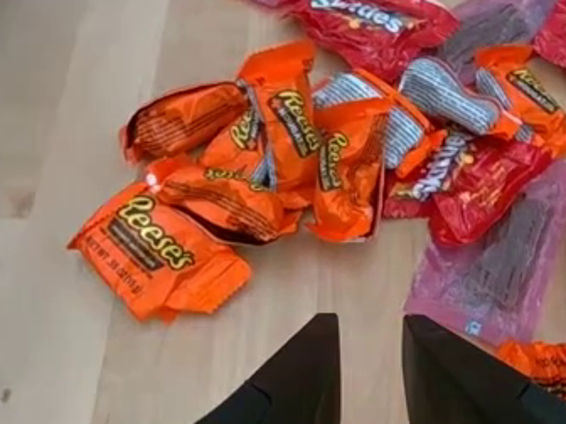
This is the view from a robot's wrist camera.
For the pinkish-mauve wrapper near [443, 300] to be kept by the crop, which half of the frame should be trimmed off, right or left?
left
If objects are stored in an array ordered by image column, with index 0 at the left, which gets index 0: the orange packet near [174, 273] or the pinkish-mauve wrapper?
the orange packet
